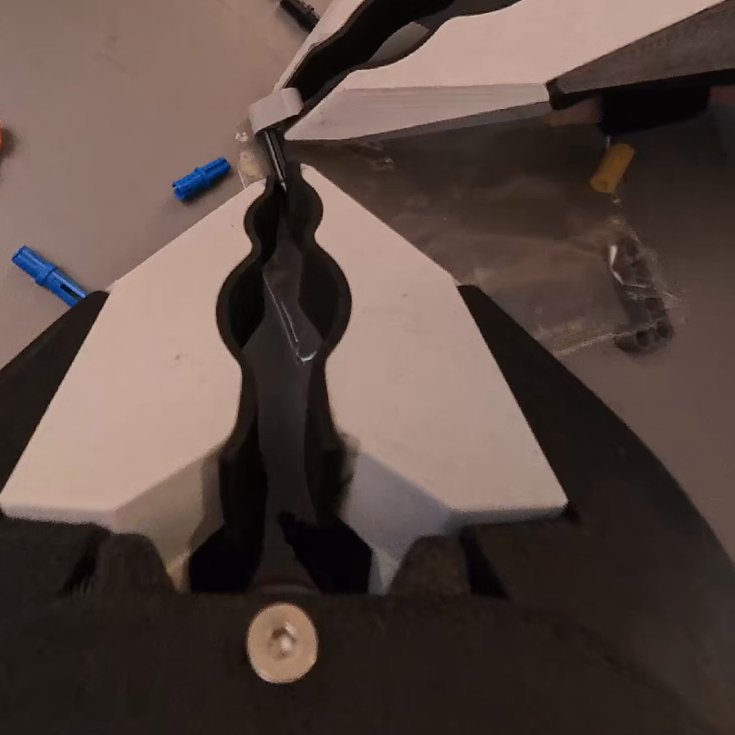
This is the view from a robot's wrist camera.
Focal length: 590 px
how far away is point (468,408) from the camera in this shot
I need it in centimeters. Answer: 8.0 cm
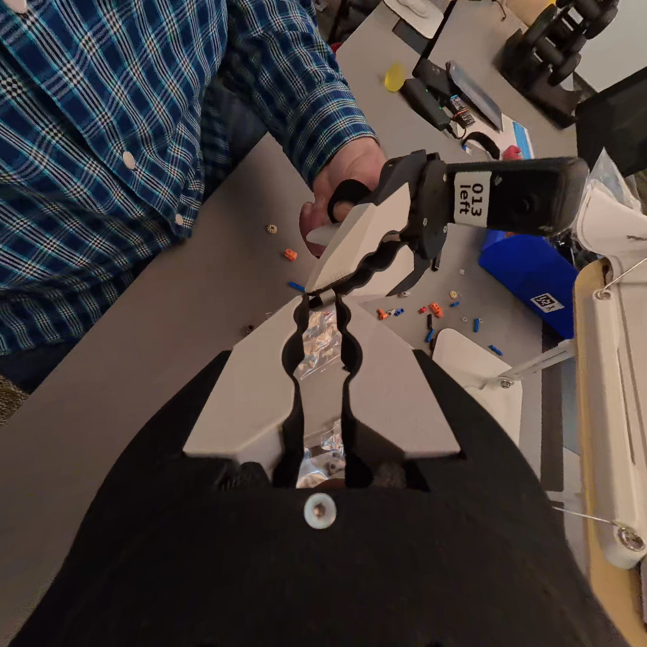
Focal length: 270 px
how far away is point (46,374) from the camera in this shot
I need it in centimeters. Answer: 27.8 cm
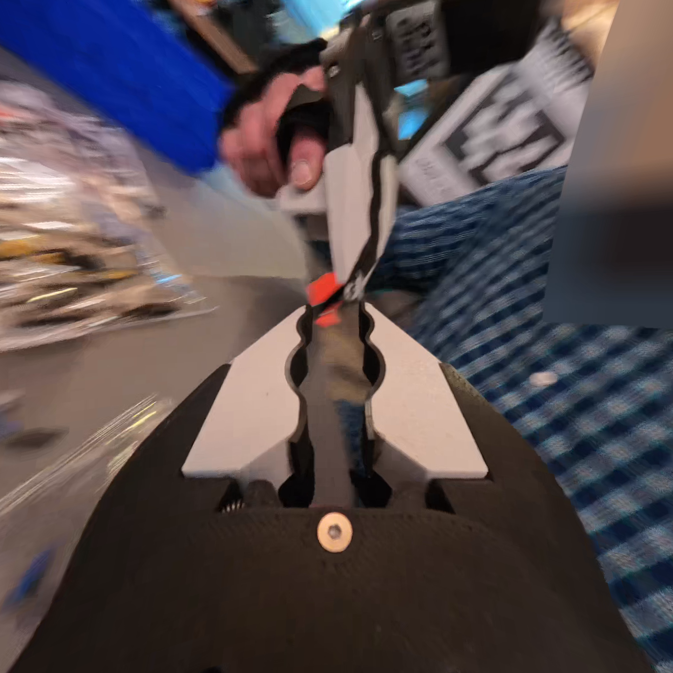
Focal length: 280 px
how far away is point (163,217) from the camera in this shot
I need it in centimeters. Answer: 32.7 cm
